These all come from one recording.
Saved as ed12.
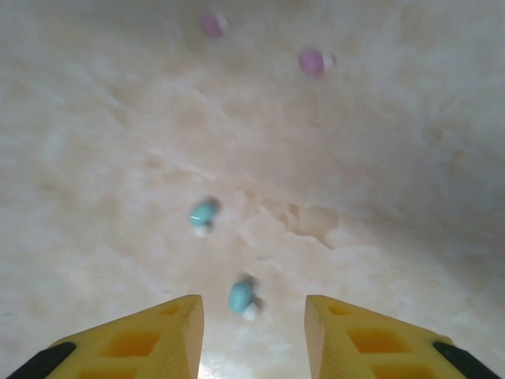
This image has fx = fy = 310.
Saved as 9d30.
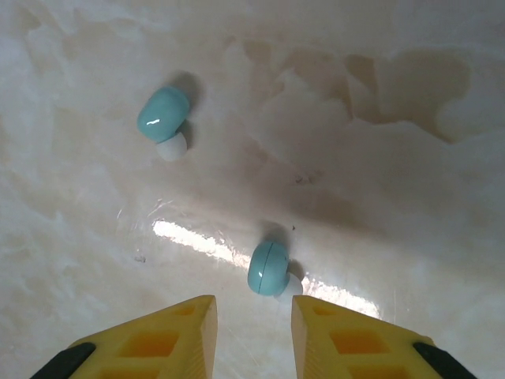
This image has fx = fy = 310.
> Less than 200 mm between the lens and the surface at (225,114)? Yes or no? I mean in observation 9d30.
yes
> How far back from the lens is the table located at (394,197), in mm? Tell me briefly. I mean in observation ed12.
Roughly 221 mm from the viewpoint.
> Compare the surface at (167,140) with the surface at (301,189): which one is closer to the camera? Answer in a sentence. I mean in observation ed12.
That would be the surface at (301,189).
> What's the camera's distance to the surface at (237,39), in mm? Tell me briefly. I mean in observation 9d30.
Looks like 111 mm.
